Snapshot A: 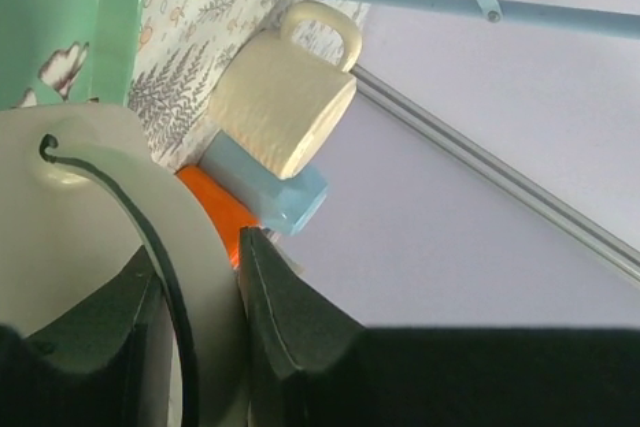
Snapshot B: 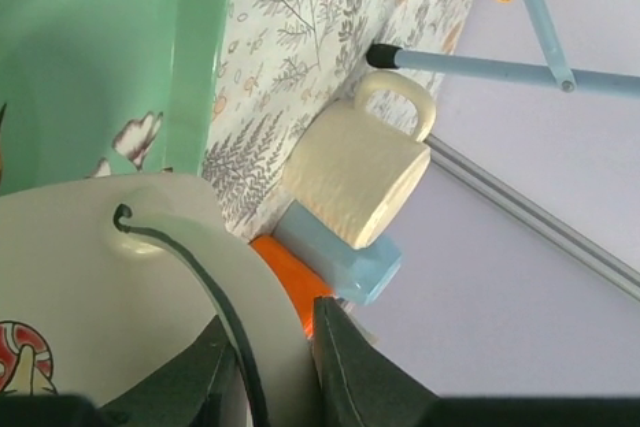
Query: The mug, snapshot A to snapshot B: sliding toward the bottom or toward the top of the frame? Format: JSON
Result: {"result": "toward the bottom"}
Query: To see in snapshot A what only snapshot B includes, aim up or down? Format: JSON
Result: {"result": "up"}
